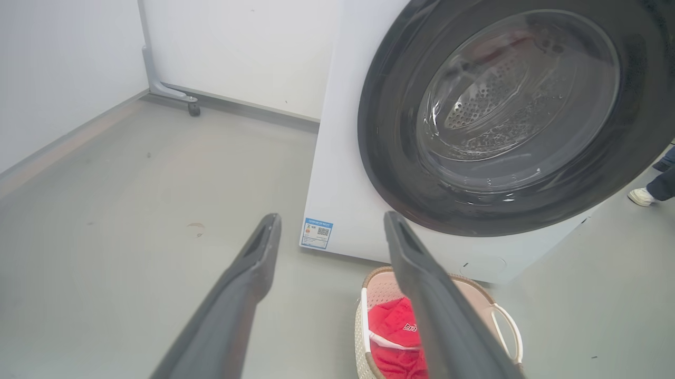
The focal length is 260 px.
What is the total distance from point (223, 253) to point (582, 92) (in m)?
0.789

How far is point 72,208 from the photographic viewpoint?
2.199 feet

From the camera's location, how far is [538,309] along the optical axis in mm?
745

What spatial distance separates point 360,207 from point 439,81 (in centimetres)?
28.9

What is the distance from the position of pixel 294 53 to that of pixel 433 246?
0.870 metres

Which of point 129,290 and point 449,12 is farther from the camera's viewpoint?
point 129,290

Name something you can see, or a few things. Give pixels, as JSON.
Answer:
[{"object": "shoe", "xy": [640, 196]}]

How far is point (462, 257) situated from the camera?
26.40 inches

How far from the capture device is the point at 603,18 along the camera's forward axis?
0.955 feet

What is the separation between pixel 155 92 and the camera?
114.3cm

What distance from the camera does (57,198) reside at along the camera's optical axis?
2.244 ft

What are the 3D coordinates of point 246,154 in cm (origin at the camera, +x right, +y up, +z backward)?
(-35.4, 18.3, -100.5)

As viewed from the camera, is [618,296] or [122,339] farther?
[618,296]

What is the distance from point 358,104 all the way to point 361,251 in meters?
0.409

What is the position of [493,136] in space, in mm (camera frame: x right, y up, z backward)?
(277, 117, -456)

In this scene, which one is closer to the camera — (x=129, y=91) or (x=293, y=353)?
(x=293, y=353)

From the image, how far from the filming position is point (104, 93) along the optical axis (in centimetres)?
89.3

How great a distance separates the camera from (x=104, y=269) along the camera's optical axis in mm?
574
